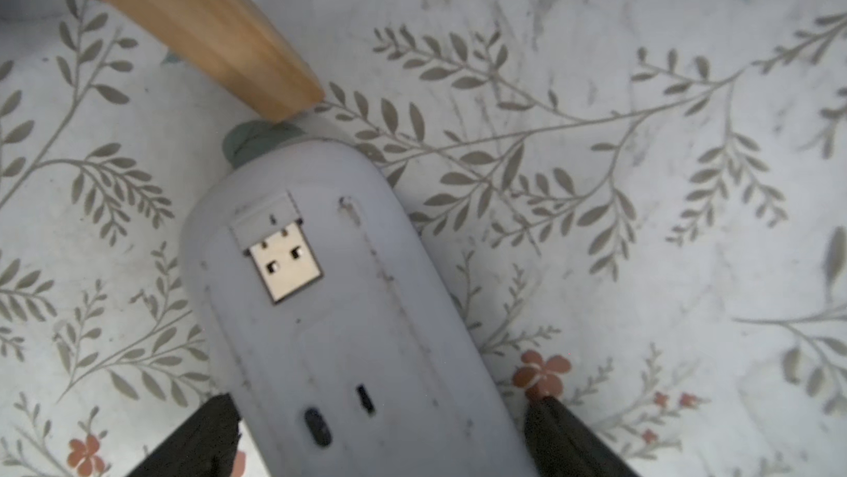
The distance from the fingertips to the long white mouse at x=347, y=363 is 0.03 metres.
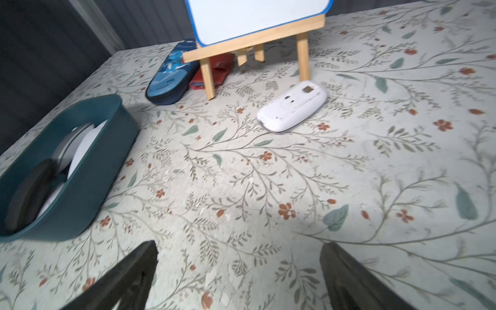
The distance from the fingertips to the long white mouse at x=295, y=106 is 0.21 metres.
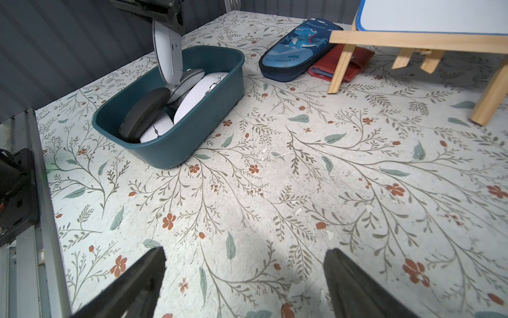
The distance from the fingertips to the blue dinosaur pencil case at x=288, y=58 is 0.34 metres.
